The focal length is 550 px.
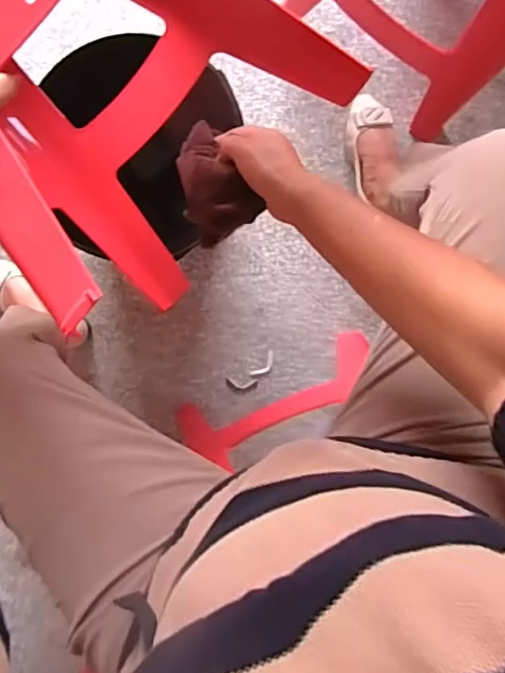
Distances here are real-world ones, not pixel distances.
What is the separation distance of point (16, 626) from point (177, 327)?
25.47 inches

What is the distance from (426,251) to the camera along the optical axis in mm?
425

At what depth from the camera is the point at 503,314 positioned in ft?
1.26

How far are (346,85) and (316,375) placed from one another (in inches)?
22.49

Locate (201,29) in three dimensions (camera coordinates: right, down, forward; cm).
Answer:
(-6.1, -38.2, 62.1)

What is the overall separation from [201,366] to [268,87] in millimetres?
540

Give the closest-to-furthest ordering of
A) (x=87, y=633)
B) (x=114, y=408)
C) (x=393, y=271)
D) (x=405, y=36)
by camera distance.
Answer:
1. (x=393, y=271)
2. (x=87, y=633)
3. (x=114, y=408)
4. (x=405, y=36)

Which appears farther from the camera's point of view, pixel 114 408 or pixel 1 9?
pixel 114 408

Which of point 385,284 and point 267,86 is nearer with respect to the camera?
point 385,284

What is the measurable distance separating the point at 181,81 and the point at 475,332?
18.43 inches

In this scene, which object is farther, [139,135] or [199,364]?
[199,364]

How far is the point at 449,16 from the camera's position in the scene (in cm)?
101.4

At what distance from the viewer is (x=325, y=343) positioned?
1.08 meters

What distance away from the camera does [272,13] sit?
23.68 inches

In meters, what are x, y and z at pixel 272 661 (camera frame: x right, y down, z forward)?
(0.003, 0.136, 0.282)

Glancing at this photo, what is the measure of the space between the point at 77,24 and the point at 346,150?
57.8 cm

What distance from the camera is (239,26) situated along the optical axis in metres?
0.61

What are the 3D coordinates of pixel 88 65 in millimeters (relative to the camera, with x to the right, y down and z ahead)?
(-219, -366, 661)

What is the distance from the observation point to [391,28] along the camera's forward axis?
0.79 metres

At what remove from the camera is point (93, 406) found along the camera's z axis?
579 millimetres

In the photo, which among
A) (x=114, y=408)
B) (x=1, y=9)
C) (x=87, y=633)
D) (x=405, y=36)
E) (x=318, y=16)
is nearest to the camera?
(x=1, y=9)

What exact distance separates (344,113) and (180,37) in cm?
44.1

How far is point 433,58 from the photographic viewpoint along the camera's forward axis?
0.79m
